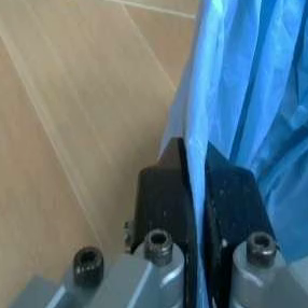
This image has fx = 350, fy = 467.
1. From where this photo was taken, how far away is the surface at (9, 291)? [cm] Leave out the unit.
31.7
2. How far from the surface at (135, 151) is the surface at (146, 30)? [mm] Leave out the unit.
121
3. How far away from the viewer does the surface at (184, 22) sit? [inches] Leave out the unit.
16.6
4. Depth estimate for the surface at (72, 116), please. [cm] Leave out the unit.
37.9
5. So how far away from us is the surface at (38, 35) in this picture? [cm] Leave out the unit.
41.6
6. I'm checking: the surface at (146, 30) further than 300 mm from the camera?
yep
